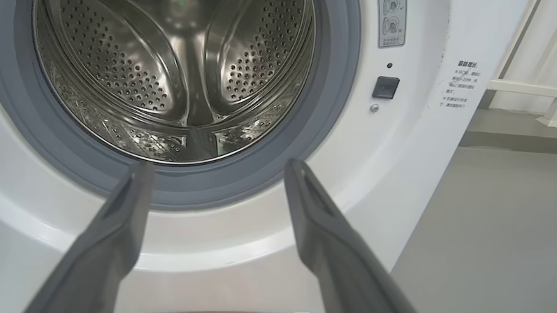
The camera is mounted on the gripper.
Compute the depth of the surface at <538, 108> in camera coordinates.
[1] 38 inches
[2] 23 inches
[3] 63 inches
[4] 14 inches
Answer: [3]
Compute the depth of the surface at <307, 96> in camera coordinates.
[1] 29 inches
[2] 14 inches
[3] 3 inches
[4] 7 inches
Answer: [2]
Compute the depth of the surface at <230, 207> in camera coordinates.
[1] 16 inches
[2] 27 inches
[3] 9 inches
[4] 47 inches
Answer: [1]
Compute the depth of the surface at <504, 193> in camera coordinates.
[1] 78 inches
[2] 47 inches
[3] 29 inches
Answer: [2]
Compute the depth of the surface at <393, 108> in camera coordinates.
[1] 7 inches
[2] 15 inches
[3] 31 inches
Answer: [2]
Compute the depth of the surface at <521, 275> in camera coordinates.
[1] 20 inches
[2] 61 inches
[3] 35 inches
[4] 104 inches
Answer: [3]
